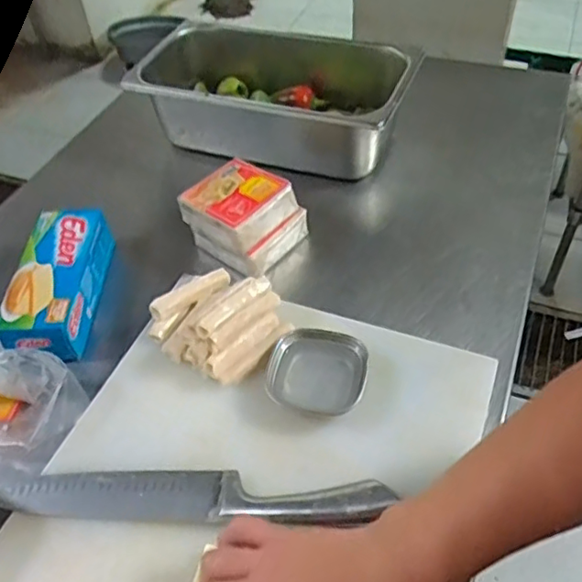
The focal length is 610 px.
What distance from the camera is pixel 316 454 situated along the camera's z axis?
473 millimetres

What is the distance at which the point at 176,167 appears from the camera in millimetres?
808

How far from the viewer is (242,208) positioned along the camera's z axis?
0.588 metres

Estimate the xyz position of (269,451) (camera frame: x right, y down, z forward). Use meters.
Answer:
(-0.017, 0.125, 0.471)

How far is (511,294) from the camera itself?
580 millimetres

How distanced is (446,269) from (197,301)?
25.2cm

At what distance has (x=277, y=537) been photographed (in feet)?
1.194

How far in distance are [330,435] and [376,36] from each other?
1161 millimetres

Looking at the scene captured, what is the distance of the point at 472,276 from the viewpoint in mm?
604

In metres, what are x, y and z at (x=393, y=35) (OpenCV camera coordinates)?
(0.230, -0.574, 1.361)

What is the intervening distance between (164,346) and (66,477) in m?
0.129

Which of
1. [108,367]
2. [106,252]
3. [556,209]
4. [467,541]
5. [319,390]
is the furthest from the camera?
[556,209]

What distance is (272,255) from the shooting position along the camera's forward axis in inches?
24.24

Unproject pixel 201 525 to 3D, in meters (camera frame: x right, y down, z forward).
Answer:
(-0.063, 0.166, 0.429)

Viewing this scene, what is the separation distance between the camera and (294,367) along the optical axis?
1.677ft

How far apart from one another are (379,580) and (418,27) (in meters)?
1.227

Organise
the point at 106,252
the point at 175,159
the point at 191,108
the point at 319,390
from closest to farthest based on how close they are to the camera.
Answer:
the point at 319,390 < the point at 106,252 < the point at 191,108 < the point at 175,159

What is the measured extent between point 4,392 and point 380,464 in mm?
319

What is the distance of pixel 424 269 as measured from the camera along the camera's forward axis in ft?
2.027

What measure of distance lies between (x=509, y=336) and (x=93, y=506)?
37.1 centimetres

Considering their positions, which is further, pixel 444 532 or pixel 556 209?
pixel 556 209

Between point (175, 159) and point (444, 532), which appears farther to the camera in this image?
point (175, 159)

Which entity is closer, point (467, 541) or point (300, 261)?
point (467, 541)
